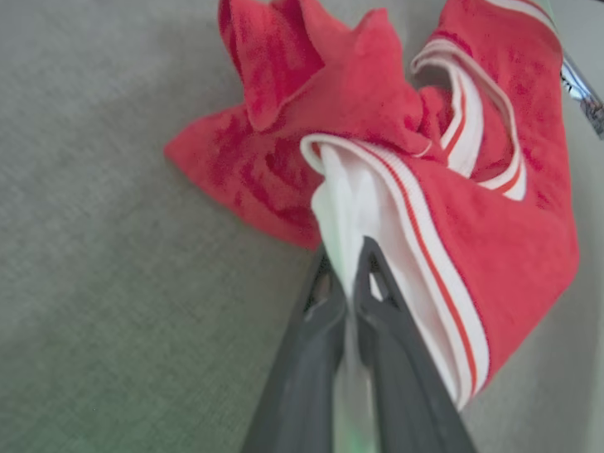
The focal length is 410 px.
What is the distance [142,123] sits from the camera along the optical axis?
0.499 ft

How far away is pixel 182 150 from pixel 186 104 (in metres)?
0.024

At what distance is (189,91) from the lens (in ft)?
0.542

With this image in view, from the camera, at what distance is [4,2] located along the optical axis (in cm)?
13.8

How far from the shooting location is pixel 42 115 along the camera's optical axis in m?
0.136

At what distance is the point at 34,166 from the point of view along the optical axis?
0.132 meters

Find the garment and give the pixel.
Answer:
(485, 233)

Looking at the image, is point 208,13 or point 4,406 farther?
point 208,13

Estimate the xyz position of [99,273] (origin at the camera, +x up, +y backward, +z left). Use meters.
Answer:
(-0.014, -0.134, 0.061)

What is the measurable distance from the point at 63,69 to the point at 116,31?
27 mm

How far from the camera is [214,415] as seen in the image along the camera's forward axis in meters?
0.140

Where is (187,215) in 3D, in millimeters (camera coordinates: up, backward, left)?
(4, -152, 40)

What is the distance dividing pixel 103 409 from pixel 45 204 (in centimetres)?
6.2

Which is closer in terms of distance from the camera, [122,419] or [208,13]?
[122,419]

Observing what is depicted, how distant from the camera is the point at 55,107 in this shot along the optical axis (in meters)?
0.139

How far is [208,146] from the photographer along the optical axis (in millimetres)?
153

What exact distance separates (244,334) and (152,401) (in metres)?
0.034
